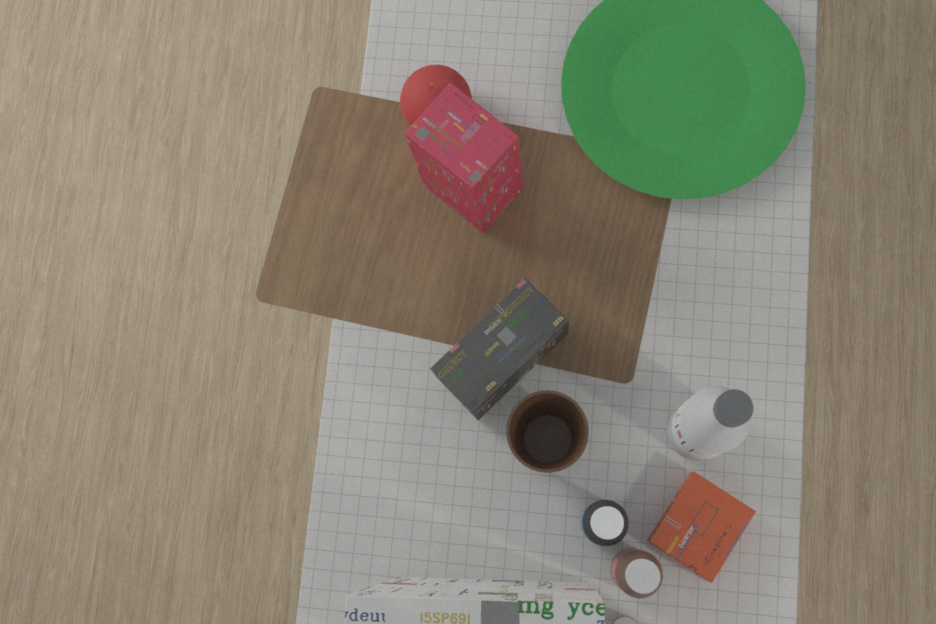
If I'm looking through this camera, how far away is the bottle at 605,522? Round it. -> Depth: 97 cm.
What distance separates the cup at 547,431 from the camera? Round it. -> Maybe 110 cm.
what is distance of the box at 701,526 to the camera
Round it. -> About 104 cm.
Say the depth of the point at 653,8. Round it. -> 117 cm.
